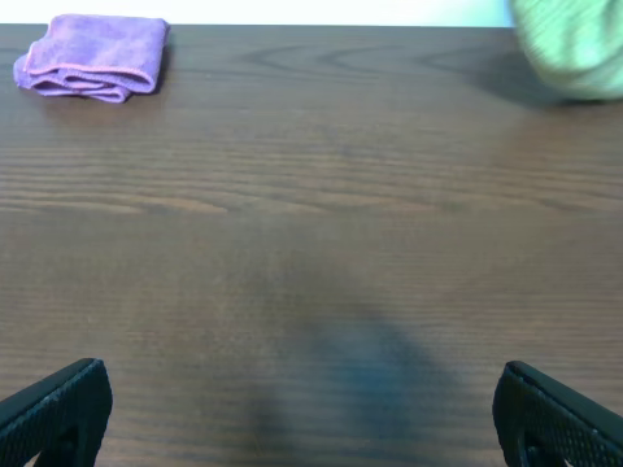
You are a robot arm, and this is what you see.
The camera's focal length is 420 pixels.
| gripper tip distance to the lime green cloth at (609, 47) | 41.1 cm |
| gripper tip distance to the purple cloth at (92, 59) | 41.8 cm |
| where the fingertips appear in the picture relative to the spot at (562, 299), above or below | below |
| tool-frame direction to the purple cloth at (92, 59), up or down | up |
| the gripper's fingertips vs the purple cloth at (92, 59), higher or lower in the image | lower |
